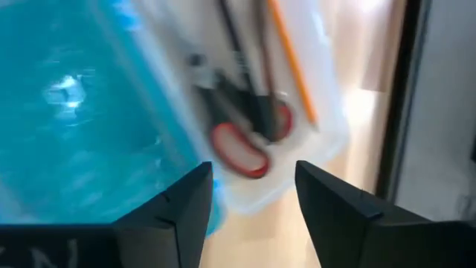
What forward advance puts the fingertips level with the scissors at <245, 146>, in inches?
4.2 inches

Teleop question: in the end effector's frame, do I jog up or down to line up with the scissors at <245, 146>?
down

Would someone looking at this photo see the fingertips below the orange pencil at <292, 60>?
yes

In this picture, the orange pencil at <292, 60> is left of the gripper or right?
right

